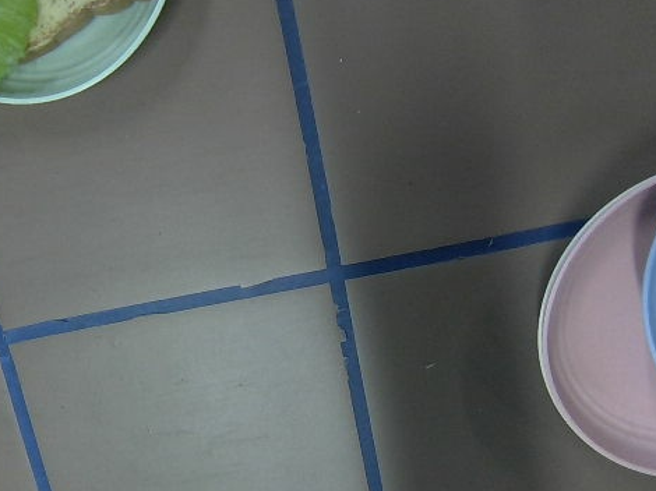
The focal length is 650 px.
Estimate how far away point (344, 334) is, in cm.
43.9
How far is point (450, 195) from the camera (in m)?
0.413
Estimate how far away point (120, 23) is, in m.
0.396
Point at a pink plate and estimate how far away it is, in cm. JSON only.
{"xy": [610, 392], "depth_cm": 42.3}
